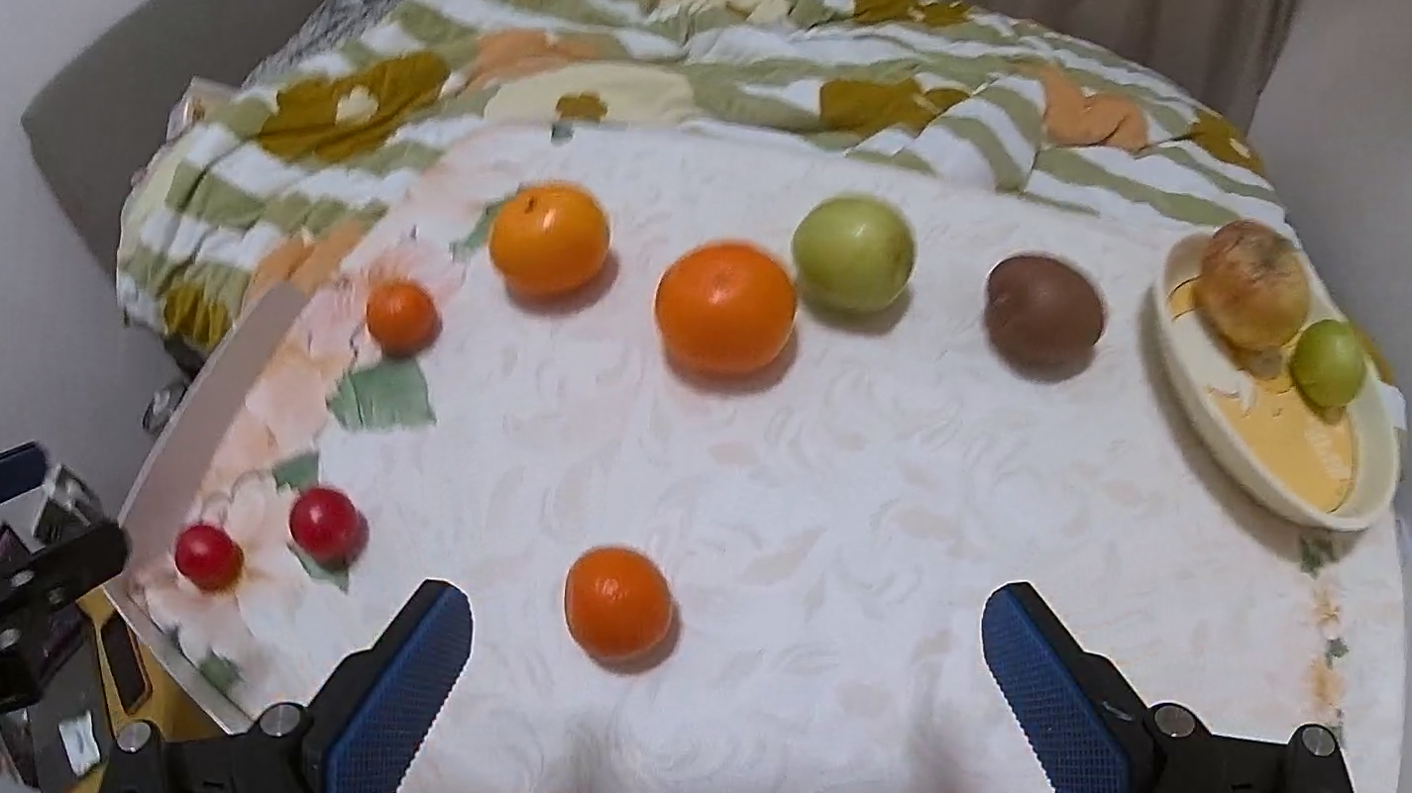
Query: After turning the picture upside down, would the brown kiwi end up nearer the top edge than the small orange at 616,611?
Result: No.
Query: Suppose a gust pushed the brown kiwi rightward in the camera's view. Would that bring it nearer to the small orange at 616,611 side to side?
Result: No.
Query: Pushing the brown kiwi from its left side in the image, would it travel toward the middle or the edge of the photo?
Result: The edge.
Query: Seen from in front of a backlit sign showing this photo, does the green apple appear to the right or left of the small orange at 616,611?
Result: Right.
